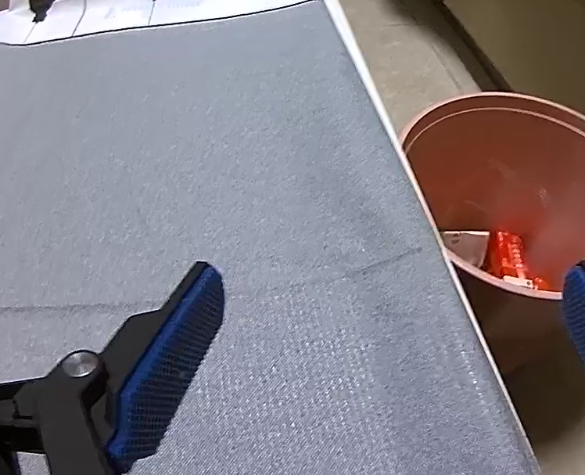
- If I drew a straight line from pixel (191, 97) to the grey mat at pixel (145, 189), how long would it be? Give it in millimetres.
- Approx. 108 mm
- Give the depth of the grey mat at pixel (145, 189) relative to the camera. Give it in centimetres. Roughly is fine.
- Approx. 33 cm
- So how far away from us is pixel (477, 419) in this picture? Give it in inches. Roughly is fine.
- Approx. 8 in
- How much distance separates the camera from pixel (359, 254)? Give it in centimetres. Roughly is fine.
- Approx. 28 cm
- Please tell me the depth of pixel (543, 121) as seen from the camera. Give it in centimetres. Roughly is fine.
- Approx. 44 cm
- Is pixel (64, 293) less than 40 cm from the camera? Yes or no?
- Yes
